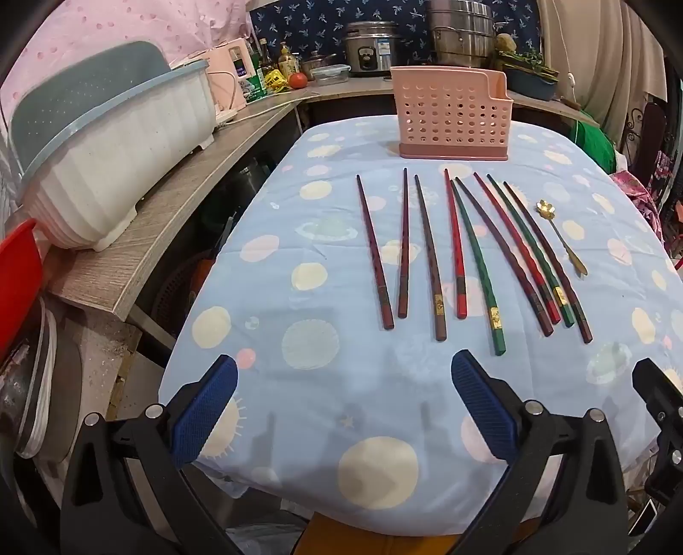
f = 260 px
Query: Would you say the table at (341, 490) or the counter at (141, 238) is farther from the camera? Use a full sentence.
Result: Looking at the table at (341, 490) and the counter at (141, 238), the one further back is the counter.
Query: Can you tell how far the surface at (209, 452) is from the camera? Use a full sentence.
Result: The z-distance from the camera to the surface at (209, 452) is 151 mm.
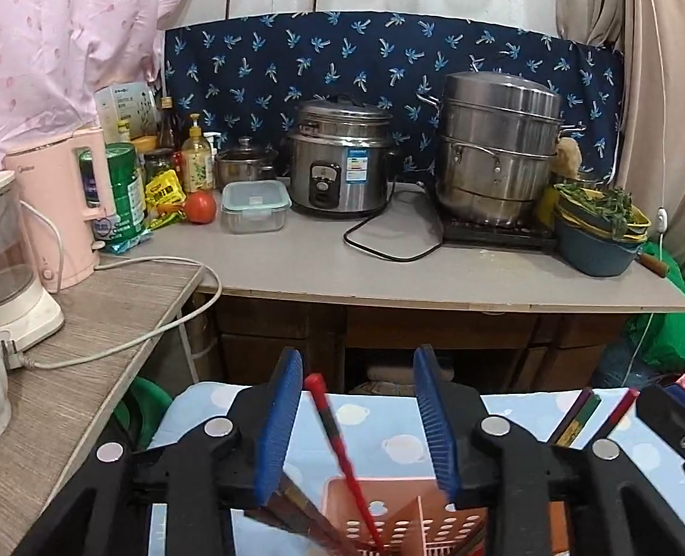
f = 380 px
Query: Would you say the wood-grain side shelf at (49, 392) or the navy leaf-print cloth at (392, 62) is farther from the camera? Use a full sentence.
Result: Looking at the wood-grain side shelf at (49, 392) and the navy leaf-print cloth at (392, 62), the one further back is the navy leaf-print cloth.
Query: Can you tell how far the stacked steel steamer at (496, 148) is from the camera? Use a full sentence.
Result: The z-distance from the camera to the stacked steel steamer at (496, 148) is 677 mm.
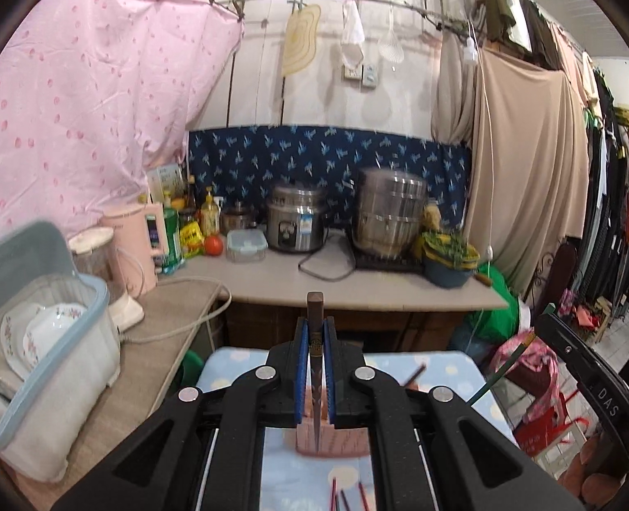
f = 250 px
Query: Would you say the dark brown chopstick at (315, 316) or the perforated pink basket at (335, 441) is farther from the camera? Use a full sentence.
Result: Looking at the dark brown chopstick at (315, 316) and the perforated pink basket at (335, 441), the one further back is the perforated pink basket.
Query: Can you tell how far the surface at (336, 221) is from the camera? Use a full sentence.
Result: The z-distance from the camera to the surface at (336, 221) is 1285 mm.
